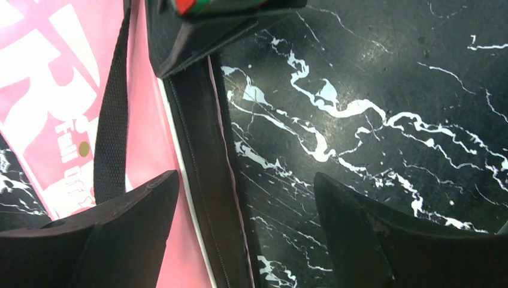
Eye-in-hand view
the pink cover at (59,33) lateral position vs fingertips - left: 147 mm
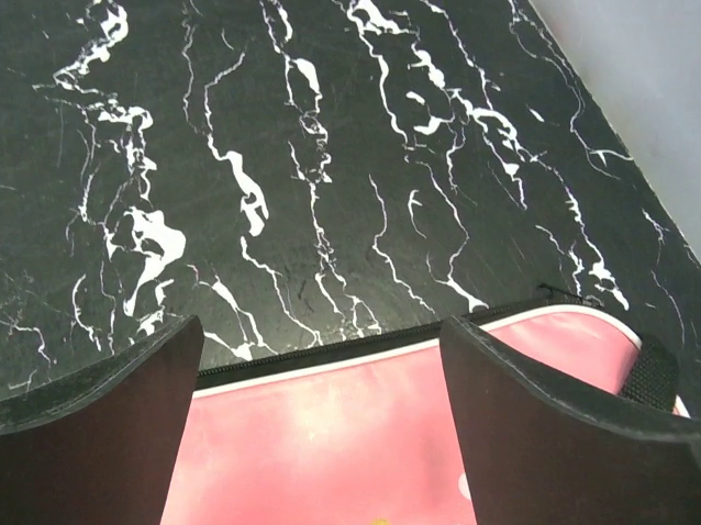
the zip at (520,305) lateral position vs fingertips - right: 96 mm
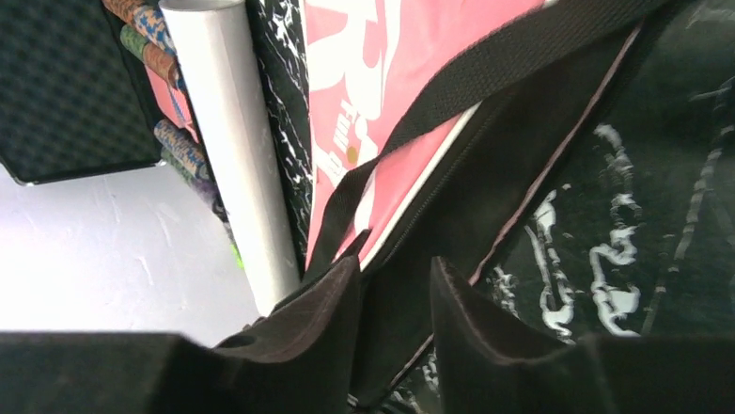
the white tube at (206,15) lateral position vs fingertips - left: 149 mm
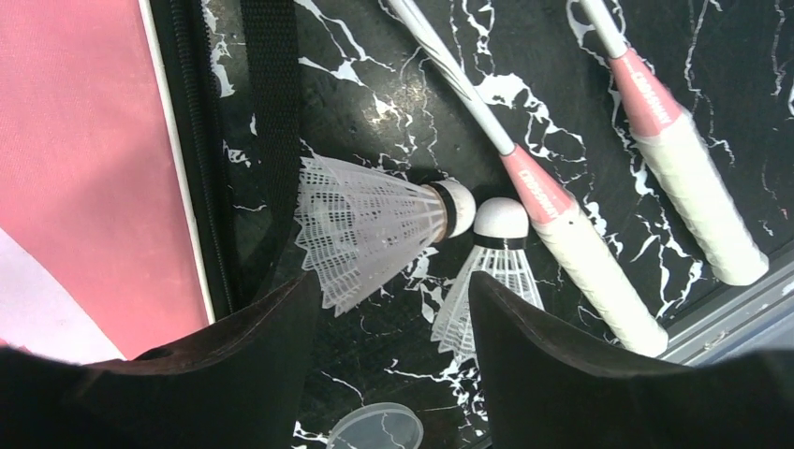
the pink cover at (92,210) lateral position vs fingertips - left: 110 mm
